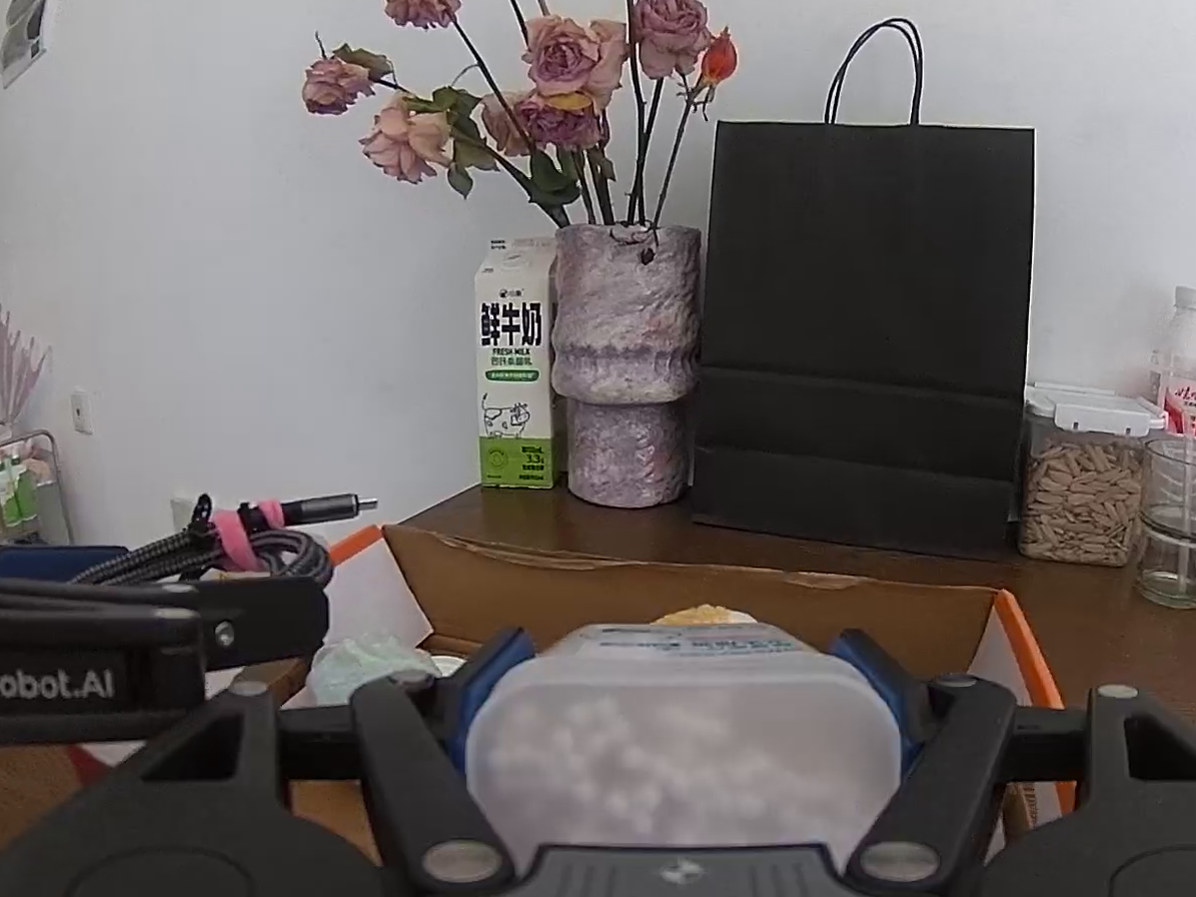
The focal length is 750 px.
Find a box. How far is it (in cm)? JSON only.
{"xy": [518, 418], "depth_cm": 67.8}
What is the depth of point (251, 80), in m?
0.825
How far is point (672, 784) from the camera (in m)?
0.090
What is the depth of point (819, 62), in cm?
59.7
